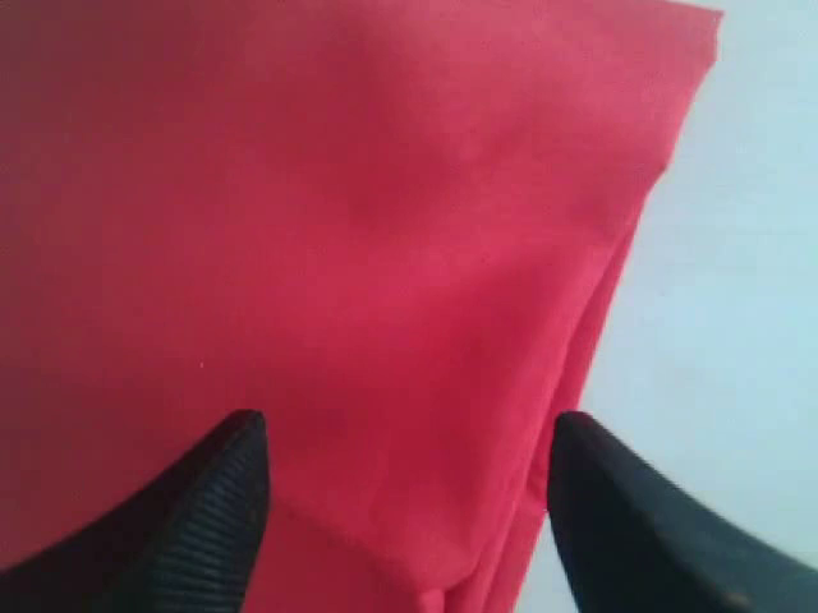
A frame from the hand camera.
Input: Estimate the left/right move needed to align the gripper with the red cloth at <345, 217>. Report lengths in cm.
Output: Maybe 1.7 cm to the left.
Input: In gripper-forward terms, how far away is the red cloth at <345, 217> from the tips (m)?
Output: 0.060 m.
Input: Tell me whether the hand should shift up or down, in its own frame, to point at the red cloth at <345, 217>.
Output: It's up in the gripper's frame.
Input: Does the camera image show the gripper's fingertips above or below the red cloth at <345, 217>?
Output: In the camera image, the gripper's fingertips are below the red cloth at <345, 217>.
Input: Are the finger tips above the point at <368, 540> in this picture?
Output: Yes.
